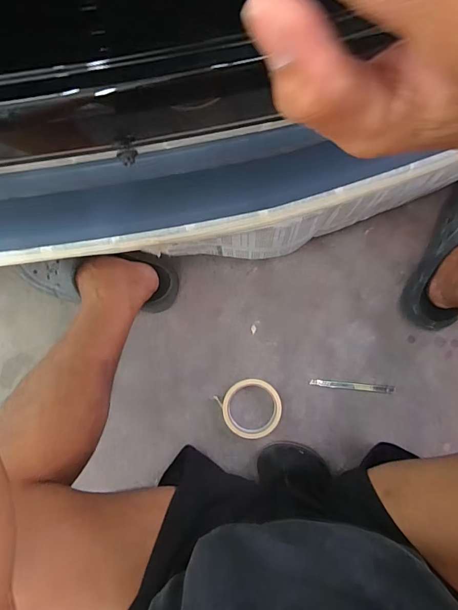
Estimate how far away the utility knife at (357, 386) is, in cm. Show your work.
Opposite edges: (309, 383), (394, 390)
Physical span parallel to the image plane ≈ 14.7 cm
Span in pixels = √((394 − 309)² + (390 − 383)²) = 85 px
Focal length ≈ 380 px
Depth = focal length × physical span ÷ span in pixels = 380 × 14.7 ÷ 85 = 65.7 cm
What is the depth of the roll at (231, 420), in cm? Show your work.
Opposite edges: (238, 381), (265, 437)
Physical span parallel to the image plane ≈ 10.5 cm
Span in pixels = √((265 − 238)² + (437 − 381)²) = 62 px
Depth = focal length × physical span ÷ span in pixels = 380 × 10.5 ÷ 62 = 64.4 cm
